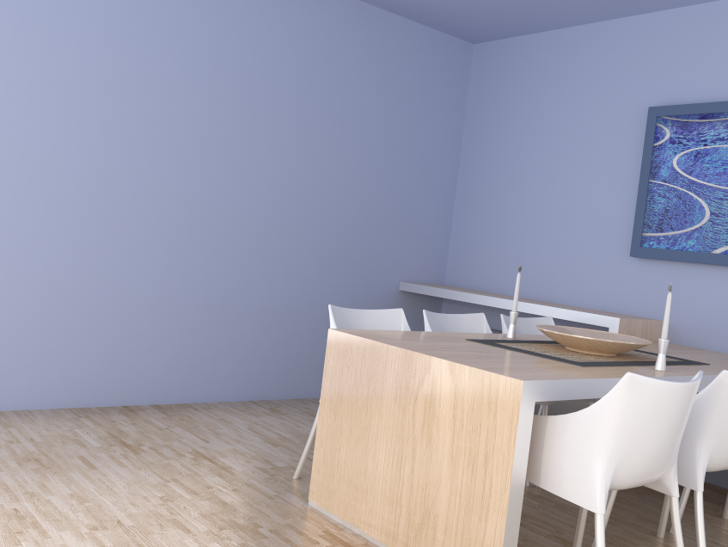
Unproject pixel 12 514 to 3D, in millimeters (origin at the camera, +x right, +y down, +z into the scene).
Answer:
(-1213, 832, 2648)

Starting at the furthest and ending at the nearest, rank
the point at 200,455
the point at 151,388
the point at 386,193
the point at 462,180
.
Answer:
the point at 462,180
the point at 386,193
the point at 151,388
the point at 200,455

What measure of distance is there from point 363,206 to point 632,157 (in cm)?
179

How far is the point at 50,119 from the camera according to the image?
3949 mm

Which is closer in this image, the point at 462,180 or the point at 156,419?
the point at 156,419

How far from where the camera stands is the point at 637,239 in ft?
14.9

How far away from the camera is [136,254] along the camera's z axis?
14.1ft

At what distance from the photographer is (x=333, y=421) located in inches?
118

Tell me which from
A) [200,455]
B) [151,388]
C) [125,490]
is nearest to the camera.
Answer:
[125,490]

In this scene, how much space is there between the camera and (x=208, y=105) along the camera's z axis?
4.49m

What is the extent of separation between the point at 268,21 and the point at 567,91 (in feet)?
6.64

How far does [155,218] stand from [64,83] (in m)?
0.86

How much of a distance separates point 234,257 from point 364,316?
143cm

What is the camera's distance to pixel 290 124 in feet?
15.9

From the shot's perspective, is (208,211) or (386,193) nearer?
(208,211)

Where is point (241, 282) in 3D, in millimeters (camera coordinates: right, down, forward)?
(-765, 56, 4750)

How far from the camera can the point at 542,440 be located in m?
2.42

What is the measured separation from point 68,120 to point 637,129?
3.30 metres

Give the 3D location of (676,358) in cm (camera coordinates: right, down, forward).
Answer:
(144, 39, 352)

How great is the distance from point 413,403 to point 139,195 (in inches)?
92.5

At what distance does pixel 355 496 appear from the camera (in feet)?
9.41

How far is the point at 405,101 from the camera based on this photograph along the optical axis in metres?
5.43

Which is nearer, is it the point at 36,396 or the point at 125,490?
the point at 125,490
